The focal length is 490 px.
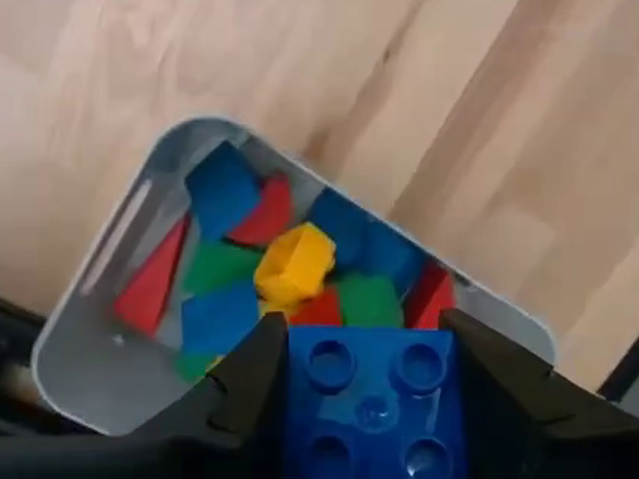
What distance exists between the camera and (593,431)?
0.058 m

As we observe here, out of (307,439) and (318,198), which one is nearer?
(307,439)

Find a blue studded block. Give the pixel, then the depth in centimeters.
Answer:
[374, 415], 8.5 centimeters

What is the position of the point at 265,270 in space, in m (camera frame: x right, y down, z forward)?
(-0.026, 0.015, 0.229)

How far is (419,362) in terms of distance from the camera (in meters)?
0.088

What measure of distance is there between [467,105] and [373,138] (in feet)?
0.178

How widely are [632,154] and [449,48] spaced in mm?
129

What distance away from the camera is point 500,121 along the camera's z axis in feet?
0.891

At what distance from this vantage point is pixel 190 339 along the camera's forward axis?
24.4cm

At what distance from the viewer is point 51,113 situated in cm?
23.8

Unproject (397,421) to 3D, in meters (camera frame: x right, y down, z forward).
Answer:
(0.014, 0.032, 0.084)

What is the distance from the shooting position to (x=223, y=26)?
0.239 m

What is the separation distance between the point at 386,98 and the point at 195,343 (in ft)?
0.530

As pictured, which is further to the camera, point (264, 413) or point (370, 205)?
point (370, 205)

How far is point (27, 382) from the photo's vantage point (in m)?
0.271

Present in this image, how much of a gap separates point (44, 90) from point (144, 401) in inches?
6.27

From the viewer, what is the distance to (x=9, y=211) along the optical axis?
0.812 ft

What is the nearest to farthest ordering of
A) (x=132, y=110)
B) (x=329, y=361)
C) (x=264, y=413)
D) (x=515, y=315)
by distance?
(x=264, y=413)
(x=329, y=361)
(x=515, y=315)
(x=132, y=110)
